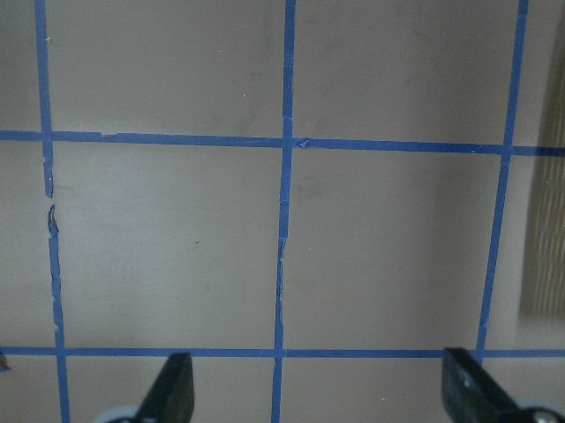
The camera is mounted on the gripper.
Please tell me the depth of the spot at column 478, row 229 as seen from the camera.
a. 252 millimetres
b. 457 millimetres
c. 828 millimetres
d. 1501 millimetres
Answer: b.
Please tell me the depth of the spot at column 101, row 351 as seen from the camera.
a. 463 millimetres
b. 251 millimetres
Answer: a.
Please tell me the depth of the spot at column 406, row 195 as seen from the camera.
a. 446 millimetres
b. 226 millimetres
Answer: a.
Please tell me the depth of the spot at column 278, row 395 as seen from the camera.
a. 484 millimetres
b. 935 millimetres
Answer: a.
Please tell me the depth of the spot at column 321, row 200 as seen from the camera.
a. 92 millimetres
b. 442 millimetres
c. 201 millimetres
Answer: b.
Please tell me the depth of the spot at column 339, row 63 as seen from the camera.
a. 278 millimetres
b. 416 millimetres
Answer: b.
